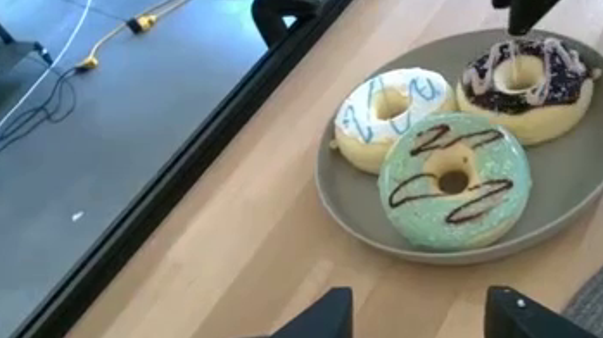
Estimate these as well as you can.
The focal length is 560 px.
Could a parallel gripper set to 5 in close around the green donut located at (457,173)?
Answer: Yes.
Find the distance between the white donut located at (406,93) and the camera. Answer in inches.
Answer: 14.6 in.
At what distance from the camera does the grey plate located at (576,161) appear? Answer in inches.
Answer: 12.6 in.
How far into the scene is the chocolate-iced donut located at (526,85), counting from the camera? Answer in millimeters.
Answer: 345 mm.
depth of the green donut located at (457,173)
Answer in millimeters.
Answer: 319 mm.
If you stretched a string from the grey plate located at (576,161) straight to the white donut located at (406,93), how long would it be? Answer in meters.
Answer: 0.117 m.
